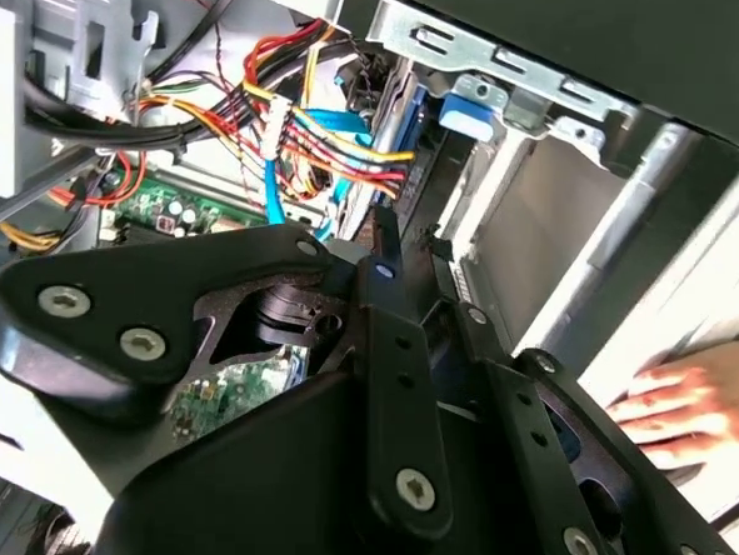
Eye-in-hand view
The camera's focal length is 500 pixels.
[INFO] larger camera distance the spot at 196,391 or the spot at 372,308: spot at 196,391
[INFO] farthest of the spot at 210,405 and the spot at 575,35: spot at 210,405
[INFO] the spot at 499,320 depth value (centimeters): 27.7
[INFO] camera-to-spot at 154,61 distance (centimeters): 30.0
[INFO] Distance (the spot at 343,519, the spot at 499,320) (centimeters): 22.7
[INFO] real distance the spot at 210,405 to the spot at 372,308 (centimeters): 36.8
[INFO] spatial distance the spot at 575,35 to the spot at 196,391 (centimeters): 38.1
